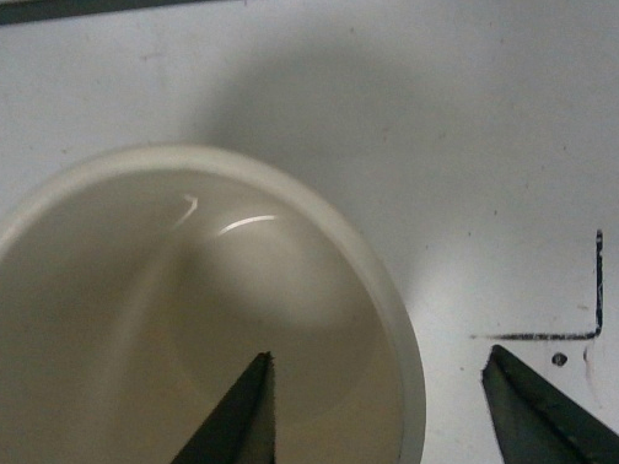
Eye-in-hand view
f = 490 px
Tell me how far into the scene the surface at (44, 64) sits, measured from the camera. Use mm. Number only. 189
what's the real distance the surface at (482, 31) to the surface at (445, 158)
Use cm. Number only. 4.4
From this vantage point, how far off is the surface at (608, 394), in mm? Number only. 157
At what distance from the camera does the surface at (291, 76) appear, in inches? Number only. 6.8
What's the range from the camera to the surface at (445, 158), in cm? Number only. 16.5
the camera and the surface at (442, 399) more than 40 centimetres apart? no
